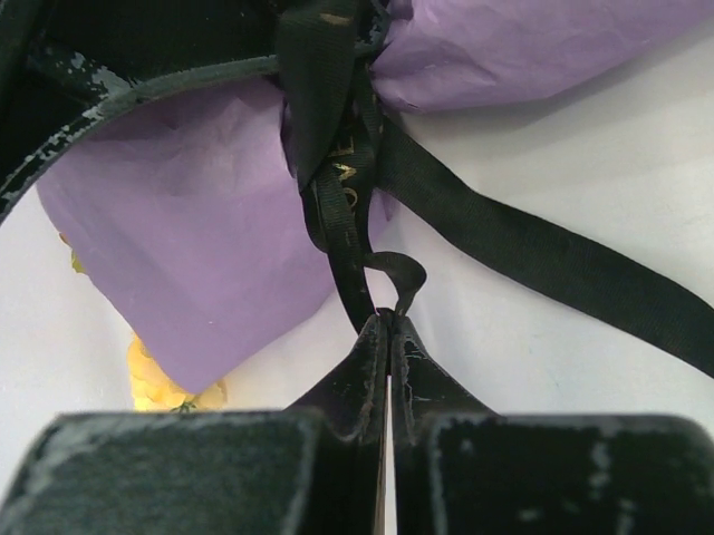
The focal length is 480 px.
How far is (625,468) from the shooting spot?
0.030 metres

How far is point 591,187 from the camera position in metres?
0.151

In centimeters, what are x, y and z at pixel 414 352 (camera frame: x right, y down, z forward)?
(1.3, 2.0, 11.0)

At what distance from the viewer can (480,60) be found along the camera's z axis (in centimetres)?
13.2

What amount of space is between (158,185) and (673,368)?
181mm

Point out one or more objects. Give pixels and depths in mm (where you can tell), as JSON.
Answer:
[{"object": "yellow bloom", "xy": [161, 380]}, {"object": "black ribbon", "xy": [337, 156], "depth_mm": 151}]

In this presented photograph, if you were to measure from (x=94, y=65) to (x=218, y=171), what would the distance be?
0.203 ft

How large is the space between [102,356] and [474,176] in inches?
20.69

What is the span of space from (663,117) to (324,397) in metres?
0.126

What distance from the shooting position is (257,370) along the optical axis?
0.337m

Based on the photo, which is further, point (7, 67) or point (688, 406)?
point (688, 406)

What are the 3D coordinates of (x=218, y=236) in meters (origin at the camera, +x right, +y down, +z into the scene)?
(-0.052, -0.012, 0.186)

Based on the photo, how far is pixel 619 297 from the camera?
5.75 inches

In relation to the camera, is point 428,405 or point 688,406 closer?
point 428,405

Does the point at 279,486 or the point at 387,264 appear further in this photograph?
the point at 387,264

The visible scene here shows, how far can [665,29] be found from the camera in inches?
4.42

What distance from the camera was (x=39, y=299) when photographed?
0.545 metres

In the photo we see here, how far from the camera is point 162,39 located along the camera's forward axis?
0.383ft
